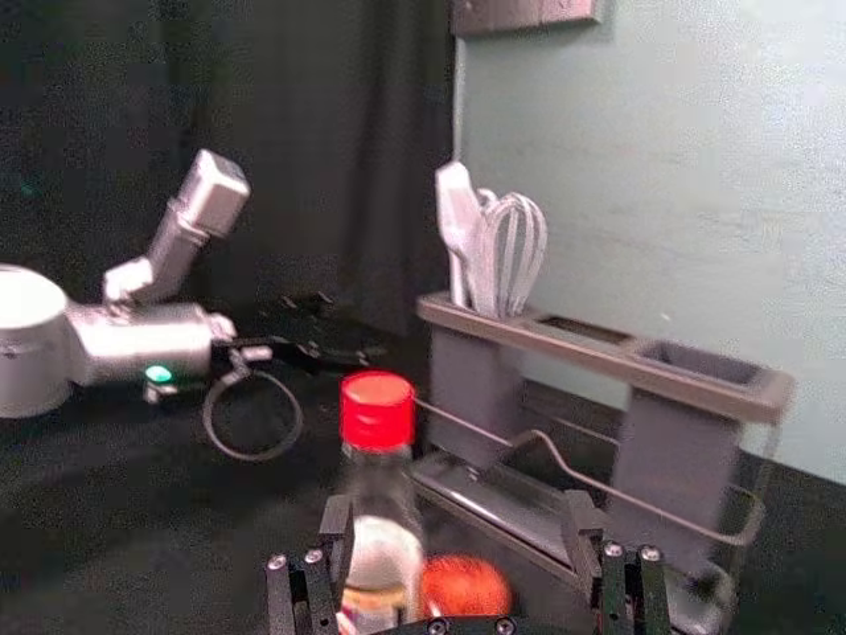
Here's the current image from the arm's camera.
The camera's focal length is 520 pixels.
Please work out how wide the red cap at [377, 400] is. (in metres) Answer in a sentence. From the image, the width of the red cap at [377, 400] is estimated at 0.029 m.
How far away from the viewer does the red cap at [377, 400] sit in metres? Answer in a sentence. By my estimate, the red cap at [377, 400] is 0.208 m from the camera.
